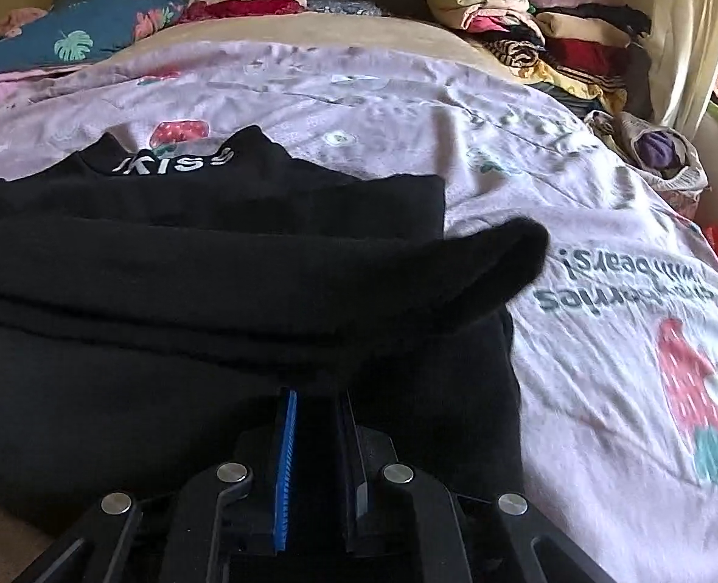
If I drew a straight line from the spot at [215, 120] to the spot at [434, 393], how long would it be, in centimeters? 33.1 centimeters
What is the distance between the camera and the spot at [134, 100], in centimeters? 37.2 centimeters
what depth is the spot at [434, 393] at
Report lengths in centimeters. 12.5 centimeters
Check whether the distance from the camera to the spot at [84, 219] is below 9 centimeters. no
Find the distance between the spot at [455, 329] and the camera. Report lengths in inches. 5.3 inches
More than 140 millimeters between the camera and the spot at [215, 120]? yes
